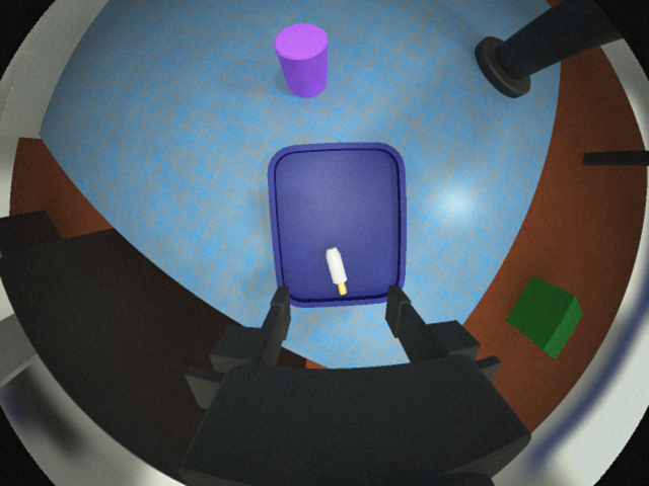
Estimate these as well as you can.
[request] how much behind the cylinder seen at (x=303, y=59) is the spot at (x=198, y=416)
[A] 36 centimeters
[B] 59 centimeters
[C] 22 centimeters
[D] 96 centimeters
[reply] [C] 22 centimeters
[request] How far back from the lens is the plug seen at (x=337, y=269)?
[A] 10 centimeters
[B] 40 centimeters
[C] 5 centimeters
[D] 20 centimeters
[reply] [D] 20 centimeters
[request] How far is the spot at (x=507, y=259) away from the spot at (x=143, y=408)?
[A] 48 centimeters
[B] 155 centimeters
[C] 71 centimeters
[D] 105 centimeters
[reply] [B] 155 centimeters
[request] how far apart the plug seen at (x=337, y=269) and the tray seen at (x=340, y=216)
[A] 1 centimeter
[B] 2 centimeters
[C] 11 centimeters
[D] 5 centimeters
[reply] [D] 5 centimeters
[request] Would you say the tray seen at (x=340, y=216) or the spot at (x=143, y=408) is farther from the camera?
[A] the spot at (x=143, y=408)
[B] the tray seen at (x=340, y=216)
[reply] [A] the spot at (x=143, y=408)
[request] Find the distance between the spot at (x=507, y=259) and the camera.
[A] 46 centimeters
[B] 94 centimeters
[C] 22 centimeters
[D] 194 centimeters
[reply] [B] 94 centimeters
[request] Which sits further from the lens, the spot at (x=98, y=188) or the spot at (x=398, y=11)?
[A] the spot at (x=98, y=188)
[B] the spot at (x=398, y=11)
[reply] [A] the spot at (x=98, y=188)
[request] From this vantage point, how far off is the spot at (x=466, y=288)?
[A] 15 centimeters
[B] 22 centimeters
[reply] [B] 22 centimeters
